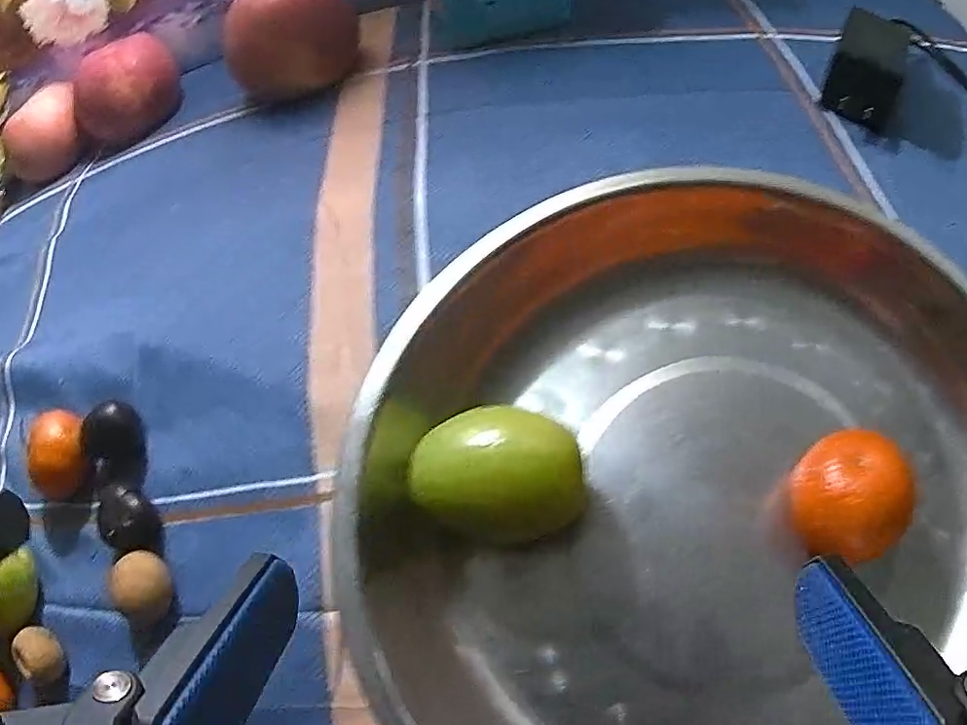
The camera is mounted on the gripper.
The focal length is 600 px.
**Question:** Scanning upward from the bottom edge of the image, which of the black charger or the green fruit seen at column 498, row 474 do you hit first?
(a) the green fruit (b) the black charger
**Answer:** (a) the green fruit

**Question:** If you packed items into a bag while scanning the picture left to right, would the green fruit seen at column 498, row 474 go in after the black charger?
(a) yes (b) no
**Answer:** (b) no

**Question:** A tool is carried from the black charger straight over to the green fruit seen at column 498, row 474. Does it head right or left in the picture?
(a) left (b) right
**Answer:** (a) left

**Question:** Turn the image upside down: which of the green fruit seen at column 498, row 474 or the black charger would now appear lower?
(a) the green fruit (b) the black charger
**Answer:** (b) the black charger

